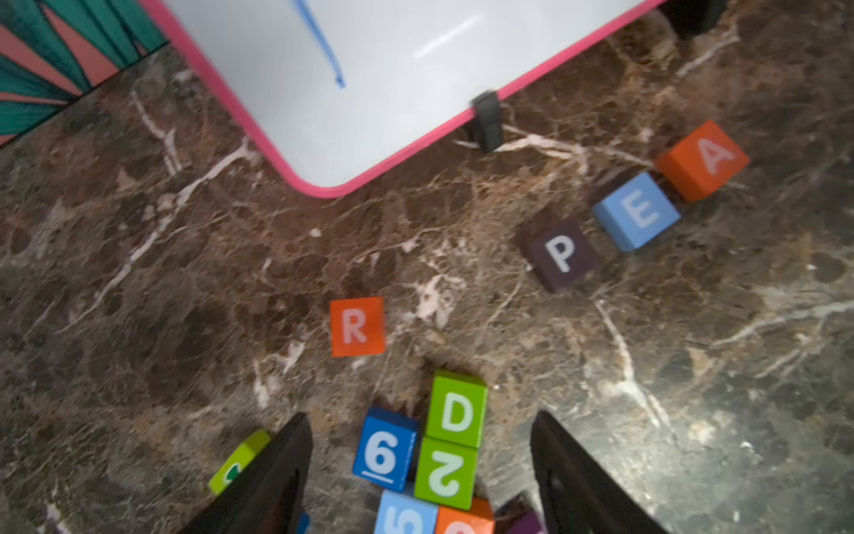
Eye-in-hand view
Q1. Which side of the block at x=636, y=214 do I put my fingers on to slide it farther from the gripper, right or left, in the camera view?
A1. Left.

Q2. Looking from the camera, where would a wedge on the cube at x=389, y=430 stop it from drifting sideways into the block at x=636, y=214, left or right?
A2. Right.

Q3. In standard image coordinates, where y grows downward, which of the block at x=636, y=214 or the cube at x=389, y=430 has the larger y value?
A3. The cube.

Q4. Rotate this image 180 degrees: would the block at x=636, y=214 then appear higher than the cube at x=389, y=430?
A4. No.

